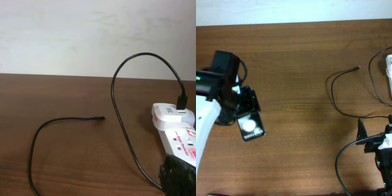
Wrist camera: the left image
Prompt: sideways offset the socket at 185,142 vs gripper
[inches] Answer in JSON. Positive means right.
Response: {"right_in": 7.4}

